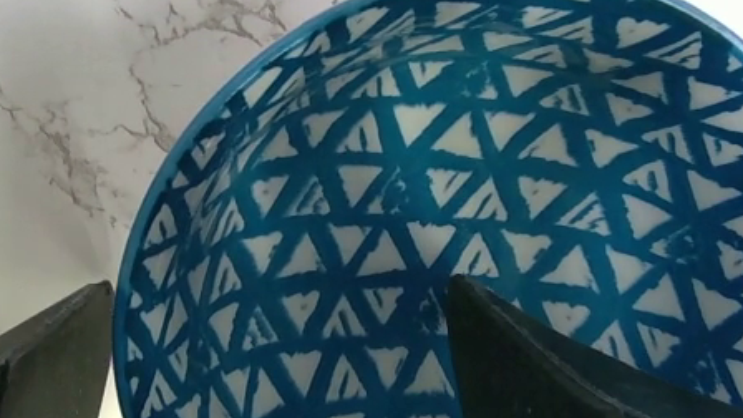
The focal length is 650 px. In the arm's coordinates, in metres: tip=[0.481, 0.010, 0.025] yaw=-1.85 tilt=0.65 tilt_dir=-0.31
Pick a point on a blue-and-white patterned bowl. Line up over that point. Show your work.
Blue-and-white patterned bowl: pixel (548, 131)
Going straight down, the gripper lands at: (279, 294)
Offset right in the picture ~ 0.055 m
Offset up in the picture ~ 0.038 m
Picture right, in the arm's axes = (cos(yaw), sin(yaw)) = (cos(-1.85), sin(-1.85)) = (-0.276, -0.961)
Picture up, in the arm's axes = (-sin(yaw), cos(yaw)) = (0.961, -0.276)
Move = offset right * picture right + offset up * picture up = 0.055 * (-0.276, -0.961) + 0.038 * (0.961, -0.276) = (0.021, -0.063) m
New position = tip + move = (0.481, 0.010) + (0.021, -0.063) = (0.502, -0.053) m
Distance to move = sqrt(0.021**2 + (-0.063)**2) = 0.066 m
Lined up to begin with (within 0.02 m)? 0.066 >= 0.02, so no
